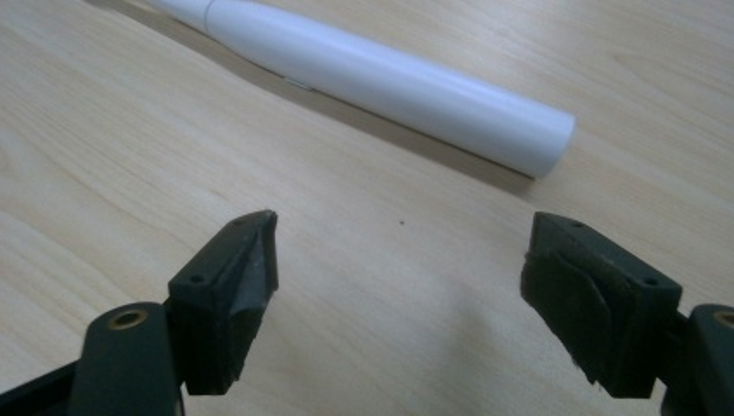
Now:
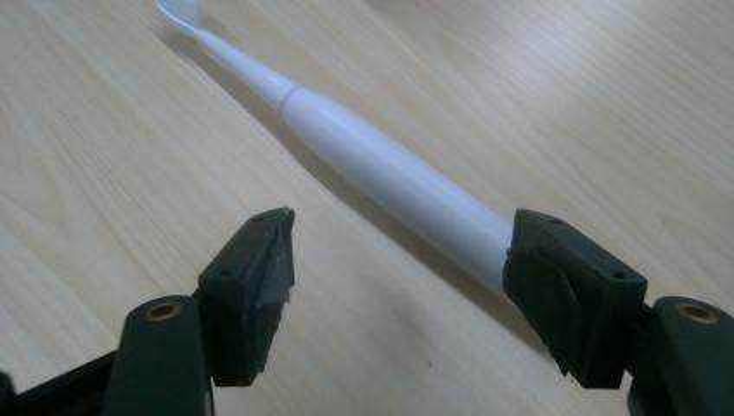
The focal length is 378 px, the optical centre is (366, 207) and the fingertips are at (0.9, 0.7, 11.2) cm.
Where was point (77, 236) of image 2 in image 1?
[22, 177]
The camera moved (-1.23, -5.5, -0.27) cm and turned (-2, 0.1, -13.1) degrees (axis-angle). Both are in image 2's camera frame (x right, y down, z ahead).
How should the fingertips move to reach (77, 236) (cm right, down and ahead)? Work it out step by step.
In image 1: (22, 177)
Lens distortion: small
With the camera's turn undone = (22, 177) rotated by (2, -0.1, 13.1) degrees = (36, 86)
Disparity in y = 86 − 236 = -150 px
Pixels from centre = 86 − 207 = -121 px
Depth = (focal length × move down − pixels from centre × move ahead) ÷ disparity = (378 × (-5.5) − (-121) × (-0.27)) ÷ (-150) = (-2079 − 32.67) ÷ (-150) = -2111.67 ÷ (-150) = 14.1 cm
Right of the camera = (x − centre x) × depth ÷ focal length = (77 − 366) × 14.1 ÷ 378 = -10.8 cm
Down from the camera = (y − centre y) × depth ÷ focal length = (236 − 207) × 14.1 ÷ 378 = 1.1 cm
Offset = (right, down, depth) − fingertips = (-10.8, 1.1, 14.1) − (0.9, 0.7, 11.2) = (-11.7, 0.4, 2.9) cm
Is that point where the fingertips would close? no
